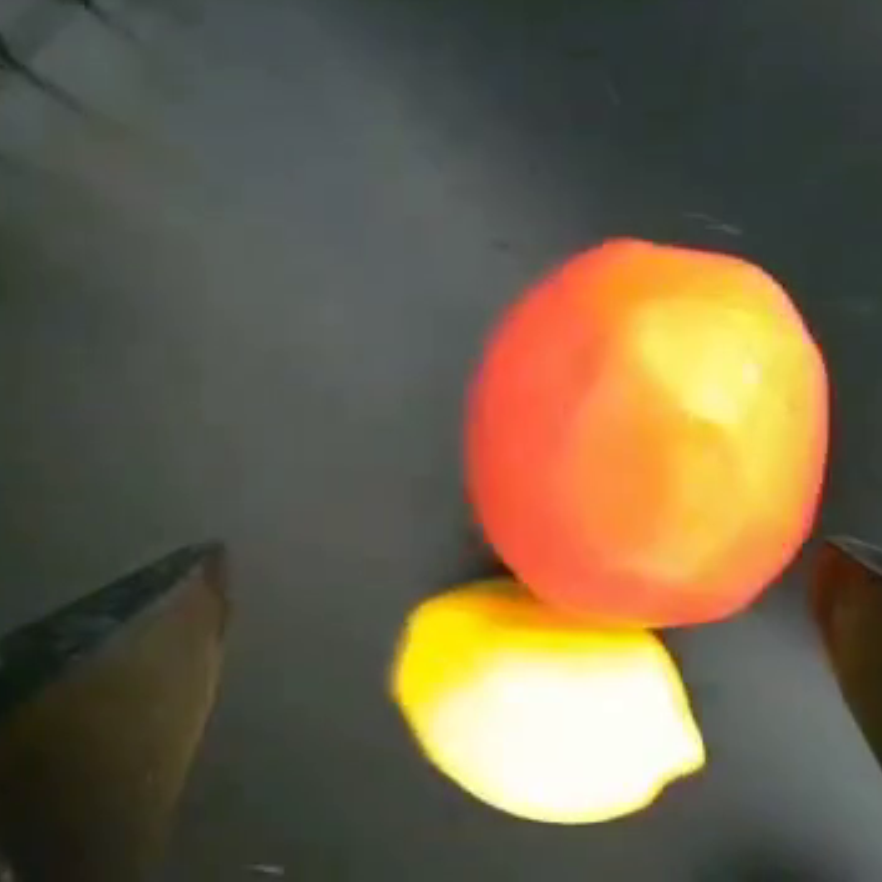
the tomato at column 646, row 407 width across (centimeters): 7
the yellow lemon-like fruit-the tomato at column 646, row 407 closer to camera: tomato
